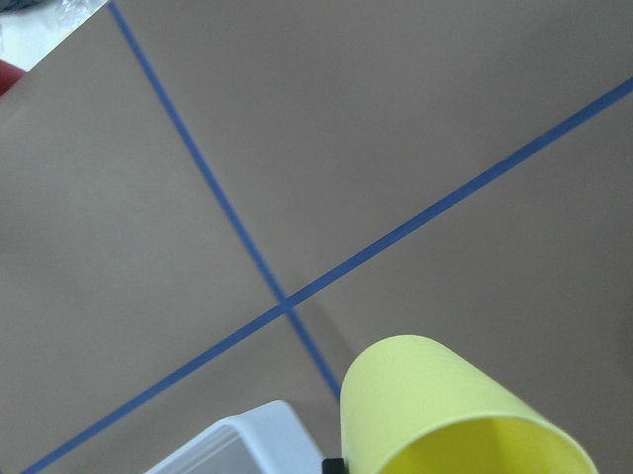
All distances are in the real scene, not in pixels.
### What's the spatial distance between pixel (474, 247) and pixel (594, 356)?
It's about 0.120 meters.

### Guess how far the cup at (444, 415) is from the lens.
Its depth is about 0.146 meters.

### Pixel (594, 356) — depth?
The depth is 0.347 meters.

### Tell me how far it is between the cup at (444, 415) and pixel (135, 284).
0.380 meters

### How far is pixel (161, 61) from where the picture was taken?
Approximately 0.477 meters.

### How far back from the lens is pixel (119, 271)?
Roughly 0.463 meters from the viewpoint.

